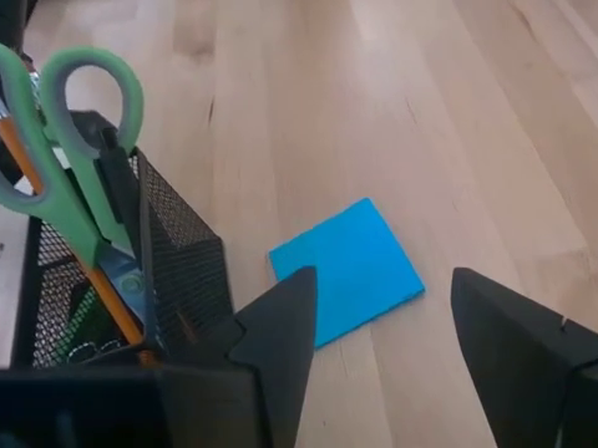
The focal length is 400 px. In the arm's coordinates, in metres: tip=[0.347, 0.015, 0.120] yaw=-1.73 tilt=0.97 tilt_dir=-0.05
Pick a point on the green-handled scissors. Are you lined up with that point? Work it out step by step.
Green-handled scissors: at (55, 205)
Spot straight below the gripper: (411, 393)
Error right in the image ≈ -0.152 m
Error up in the image ≈ 0.062 m
Image right, in the arm's axes = (cos(yaw), sin(yaw)) = (cos(-1.73), sin(-1.73)) = (-0.159, -0.987)
Image up, in the arm's axes = (-sin(yaw), cos(yaw)) = (0.987, -0.159)
Move = error right · image right + error up · image up = -0.152 · (-0.159, -0.987) + 0.062 · (0.987, -0.159) = (0.085, 0.140) m
Target = tip + move = (0.347, 0.015) + (0.085, 0.140) = (0.432, 0.155) m
Length of the move = √(0.085² + 0.140²) = 0.164 m
Lined up (within 0.02 m)? 0.164 ≥ 0.02, so no
